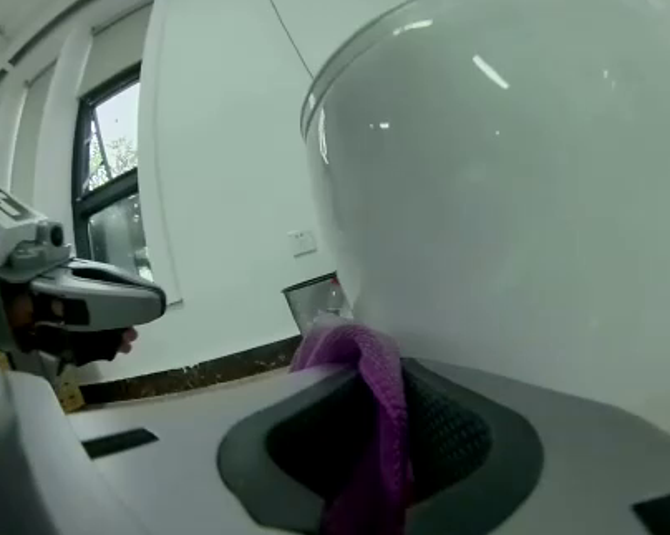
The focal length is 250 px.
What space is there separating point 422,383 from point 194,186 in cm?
110.9

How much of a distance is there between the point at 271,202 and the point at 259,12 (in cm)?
105.7

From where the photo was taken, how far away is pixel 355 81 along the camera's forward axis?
0.433ft

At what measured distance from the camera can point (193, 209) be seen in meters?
0.949

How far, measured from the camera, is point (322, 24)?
35.27 inches

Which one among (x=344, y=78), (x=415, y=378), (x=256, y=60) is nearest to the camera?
(x=415, y=378)

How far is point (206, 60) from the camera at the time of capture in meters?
0.928

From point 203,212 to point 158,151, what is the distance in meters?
0.384

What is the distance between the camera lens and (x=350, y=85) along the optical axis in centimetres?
13.6

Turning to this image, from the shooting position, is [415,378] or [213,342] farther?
[213,342]

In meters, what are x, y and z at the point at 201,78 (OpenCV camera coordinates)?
(-0.660, -0.835, 0.932)

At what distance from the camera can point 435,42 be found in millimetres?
94

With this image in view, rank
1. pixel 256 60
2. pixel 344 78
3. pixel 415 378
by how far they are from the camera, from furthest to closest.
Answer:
pixel 256 60
pixel 344 78
pixel 415 378

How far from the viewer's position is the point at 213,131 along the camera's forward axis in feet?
3.070

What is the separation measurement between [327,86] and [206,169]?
0.981 metres

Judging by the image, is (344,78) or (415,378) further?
(344,78)

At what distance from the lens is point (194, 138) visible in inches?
37.04

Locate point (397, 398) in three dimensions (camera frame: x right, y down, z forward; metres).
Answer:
(0.023, 0.053, 0.095)

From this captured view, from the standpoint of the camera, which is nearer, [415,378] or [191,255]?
[415,378]

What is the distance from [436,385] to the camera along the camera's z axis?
83mm

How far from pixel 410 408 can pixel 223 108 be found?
4.016ft

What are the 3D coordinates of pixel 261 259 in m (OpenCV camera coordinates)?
(-0.276, -0.028, 0.944)

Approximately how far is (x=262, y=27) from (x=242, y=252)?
3.604 ft
